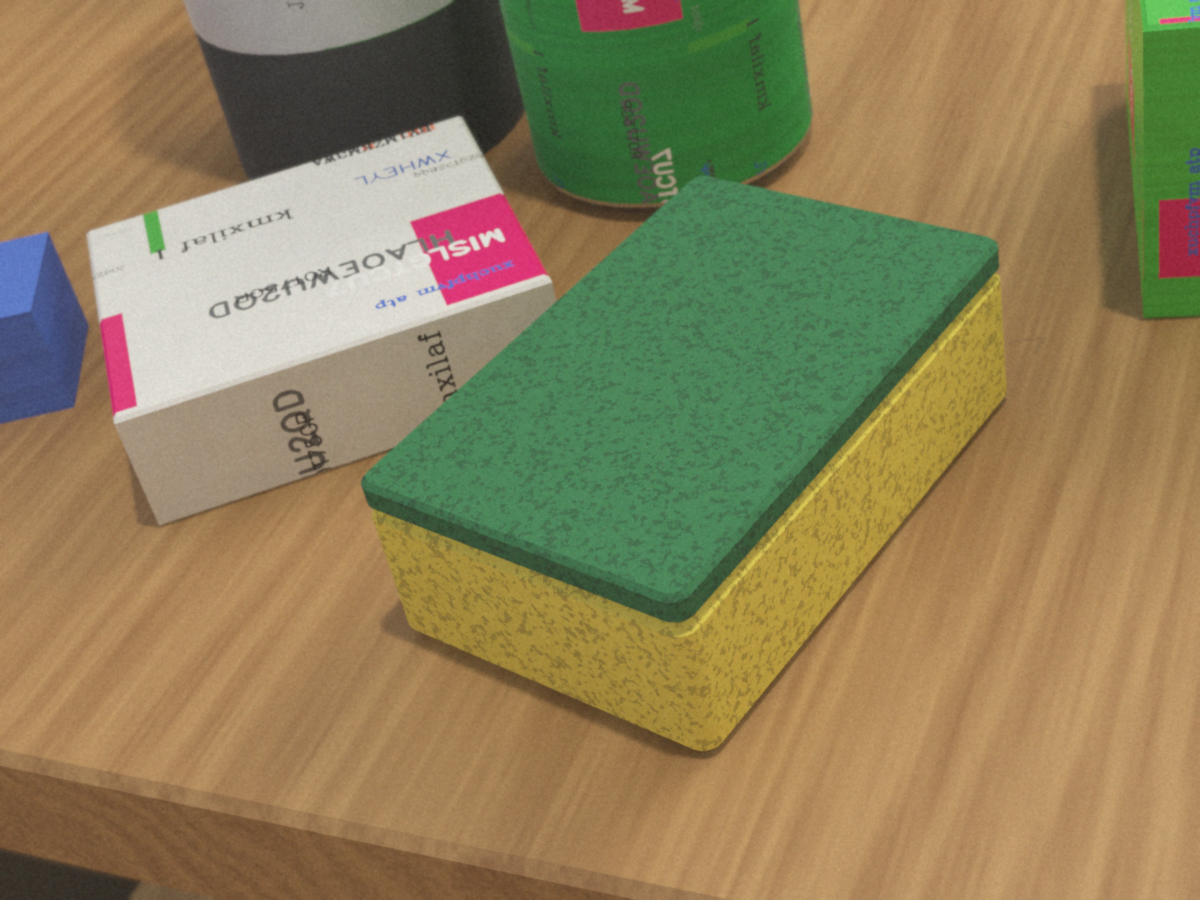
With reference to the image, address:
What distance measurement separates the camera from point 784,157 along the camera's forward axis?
16.35 inches

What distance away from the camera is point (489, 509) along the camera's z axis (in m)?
0.289

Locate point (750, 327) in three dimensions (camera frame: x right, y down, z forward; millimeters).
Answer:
(26, -21, 314)

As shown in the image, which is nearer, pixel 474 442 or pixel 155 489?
pixel 474 442

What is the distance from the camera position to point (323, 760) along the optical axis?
30.3cm

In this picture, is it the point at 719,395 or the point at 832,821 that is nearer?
the point at 832,821

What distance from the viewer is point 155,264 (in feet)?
1.263

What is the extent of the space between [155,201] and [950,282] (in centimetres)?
23.1

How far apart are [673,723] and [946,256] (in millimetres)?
97

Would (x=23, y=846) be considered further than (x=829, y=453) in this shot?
Yes

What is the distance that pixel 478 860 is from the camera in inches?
11.11

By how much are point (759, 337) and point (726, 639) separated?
0.191ft

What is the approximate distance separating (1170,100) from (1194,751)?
118mm

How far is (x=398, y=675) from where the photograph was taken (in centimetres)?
31.5

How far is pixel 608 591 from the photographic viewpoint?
10.80 inches

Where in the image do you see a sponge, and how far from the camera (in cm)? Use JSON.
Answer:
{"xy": [694, 451], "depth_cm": 29.1}

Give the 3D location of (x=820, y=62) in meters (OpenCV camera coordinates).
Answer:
(0.055, -0.096, 0.457)

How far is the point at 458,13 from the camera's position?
1.414ft
